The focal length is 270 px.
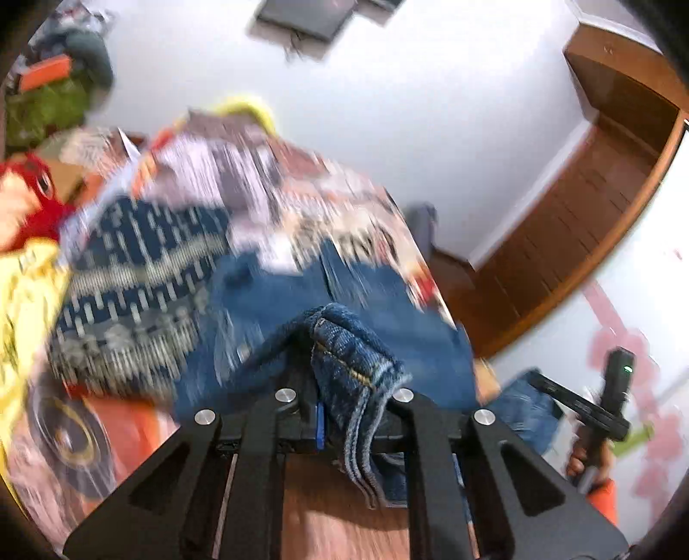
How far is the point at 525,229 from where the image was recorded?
1.763 meters

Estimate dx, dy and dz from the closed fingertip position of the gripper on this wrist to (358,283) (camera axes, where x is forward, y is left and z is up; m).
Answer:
(0.309, -0.020, 0.026)

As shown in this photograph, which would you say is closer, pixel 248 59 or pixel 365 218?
pixel 365 218

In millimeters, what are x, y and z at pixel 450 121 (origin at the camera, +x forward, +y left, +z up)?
(1231, -590, 888)

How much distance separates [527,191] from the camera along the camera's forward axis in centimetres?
166.0

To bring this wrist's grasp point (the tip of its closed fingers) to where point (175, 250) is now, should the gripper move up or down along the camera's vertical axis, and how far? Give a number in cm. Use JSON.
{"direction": "up", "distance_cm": 6.5}

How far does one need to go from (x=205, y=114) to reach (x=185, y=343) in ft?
1.698

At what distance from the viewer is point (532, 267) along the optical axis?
65.14 inches

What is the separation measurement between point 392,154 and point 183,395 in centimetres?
147.9

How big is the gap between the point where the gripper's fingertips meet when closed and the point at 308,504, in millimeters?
200

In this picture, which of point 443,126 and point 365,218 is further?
point 443,126

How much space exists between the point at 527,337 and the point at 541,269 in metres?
0.807

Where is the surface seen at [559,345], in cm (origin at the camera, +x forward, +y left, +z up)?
(92.0, -100.9, -31.9)

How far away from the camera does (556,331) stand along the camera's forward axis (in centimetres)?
95.2

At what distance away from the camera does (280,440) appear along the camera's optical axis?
64 millimetres

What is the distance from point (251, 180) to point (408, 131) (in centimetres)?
112.1

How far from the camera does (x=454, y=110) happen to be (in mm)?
1178

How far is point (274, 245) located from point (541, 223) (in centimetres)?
205.0

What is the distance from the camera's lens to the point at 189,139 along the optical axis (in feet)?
1.293

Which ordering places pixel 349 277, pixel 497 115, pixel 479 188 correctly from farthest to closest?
pixel 479 188, pixel 497 115, pixel 349 277

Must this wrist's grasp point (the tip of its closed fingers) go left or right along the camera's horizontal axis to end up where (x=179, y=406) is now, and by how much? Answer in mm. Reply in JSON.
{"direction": "left", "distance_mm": 154}

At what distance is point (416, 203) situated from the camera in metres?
1.650

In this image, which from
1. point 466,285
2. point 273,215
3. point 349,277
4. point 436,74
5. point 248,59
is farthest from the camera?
point 466,285

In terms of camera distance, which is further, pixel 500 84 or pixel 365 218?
pixel 500 84

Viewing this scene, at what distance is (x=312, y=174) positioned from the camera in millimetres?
651

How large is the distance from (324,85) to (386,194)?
722mm

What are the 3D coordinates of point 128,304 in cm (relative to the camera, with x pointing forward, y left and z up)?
(18.8, 20.6, -2.6)
